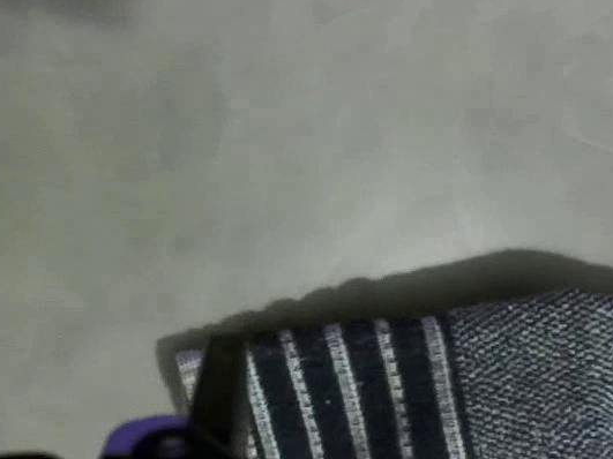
<question>depth from camera for the towel at (600, 404)
Give it in cm.</question>
<answer>34.3</answer>
<question>depth from camera for the spot at (483, 328)
Give it in cm.</question>
<answer>33.9</answer>
<question>depth from camera for the spot at (162, 207)
Give it in cm.</question>
<answer>34.6</answer>
<question>depth from camera for the spot at (318, 236)
Give it in cm.</question>
<answer>36.0</answer>
